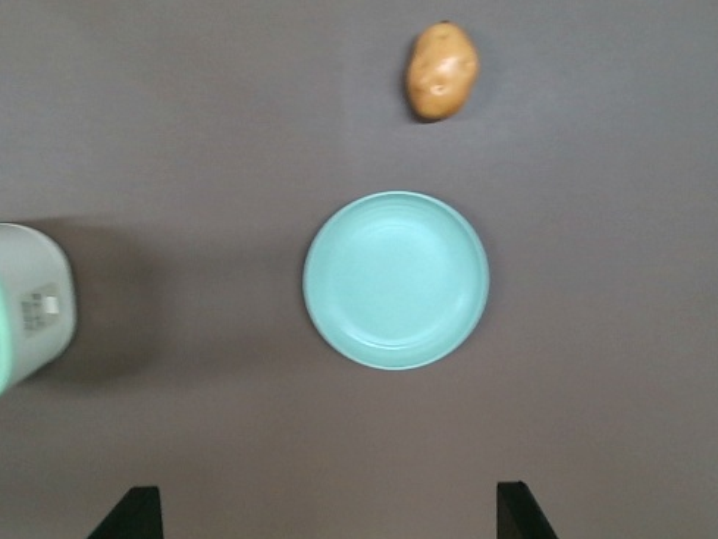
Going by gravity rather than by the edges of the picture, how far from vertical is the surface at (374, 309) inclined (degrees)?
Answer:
89 degrees
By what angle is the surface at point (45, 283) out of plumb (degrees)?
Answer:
4 degrees
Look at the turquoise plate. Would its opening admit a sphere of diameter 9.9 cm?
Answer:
yes
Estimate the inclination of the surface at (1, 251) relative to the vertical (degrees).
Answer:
5 degrees
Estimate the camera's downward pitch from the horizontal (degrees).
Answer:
80 degrees
